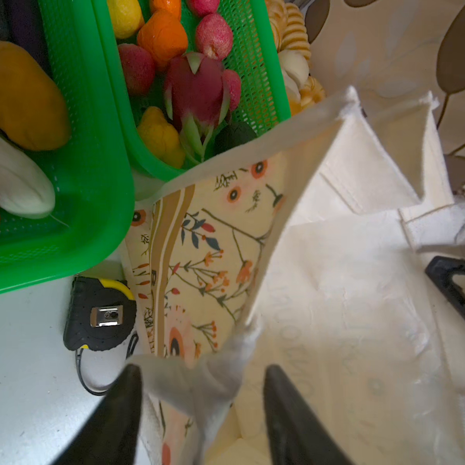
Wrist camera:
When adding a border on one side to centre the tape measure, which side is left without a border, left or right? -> right
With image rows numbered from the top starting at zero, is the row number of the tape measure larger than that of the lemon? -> yes
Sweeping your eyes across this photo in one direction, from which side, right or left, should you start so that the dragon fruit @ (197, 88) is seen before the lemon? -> right
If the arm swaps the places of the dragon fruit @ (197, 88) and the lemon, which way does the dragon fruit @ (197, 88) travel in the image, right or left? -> left
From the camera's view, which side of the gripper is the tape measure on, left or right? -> left
